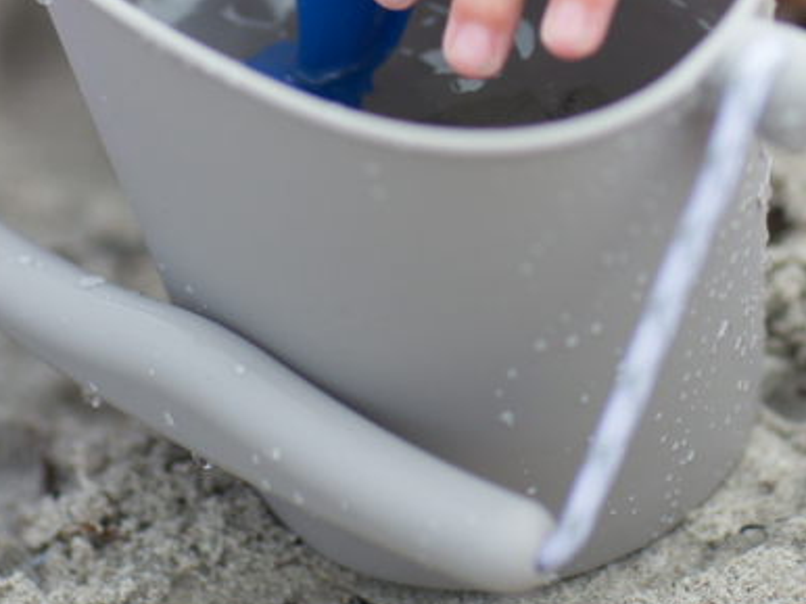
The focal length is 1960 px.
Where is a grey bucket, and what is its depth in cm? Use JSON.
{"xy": [395, 226], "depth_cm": 35.2}
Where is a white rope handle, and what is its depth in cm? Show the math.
Position in the image: (667, 297)
Endpoints: (550, 573), (771, 34)
Size in pixels = sqrt((771 - 550)**2 + (573 - 34)**2) = 583 px
Physical size ~ 10.2 cm
Depth = focal length * physical size / size in pixels = 1960 * 10.2 / 583 = 34.3 cm
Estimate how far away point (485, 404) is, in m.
0.383
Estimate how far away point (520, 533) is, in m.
0.352
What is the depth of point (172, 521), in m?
0.443
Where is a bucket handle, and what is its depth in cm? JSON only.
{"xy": [289, 406], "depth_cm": 37.9}
